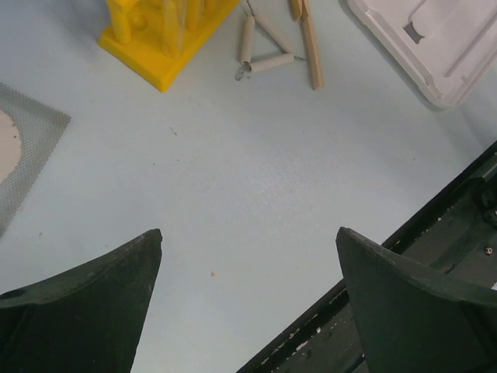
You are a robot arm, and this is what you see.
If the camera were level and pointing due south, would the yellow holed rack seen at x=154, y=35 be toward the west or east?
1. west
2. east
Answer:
2.
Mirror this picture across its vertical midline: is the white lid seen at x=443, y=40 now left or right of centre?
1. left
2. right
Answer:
1.
